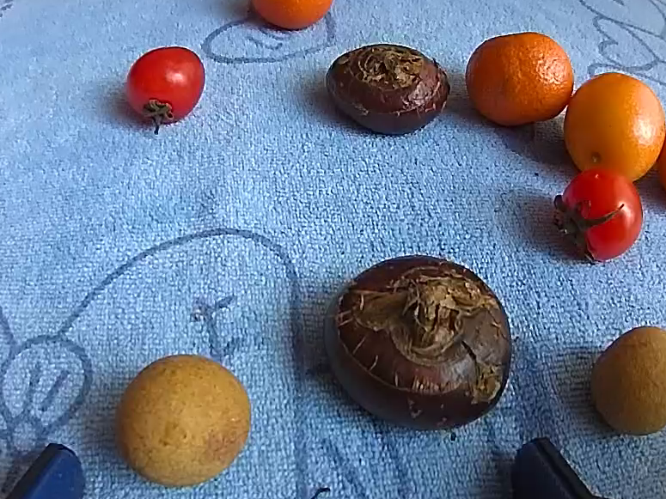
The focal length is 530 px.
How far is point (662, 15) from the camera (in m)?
0.248
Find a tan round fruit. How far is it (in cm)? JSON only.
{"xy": [185, 410], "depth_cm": 9.5}
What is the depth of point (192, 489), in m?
0.106
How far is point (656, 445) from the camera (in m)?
0.108
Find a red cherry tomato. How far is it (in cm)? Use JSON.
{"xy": [601, 208], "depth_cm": 12.9}
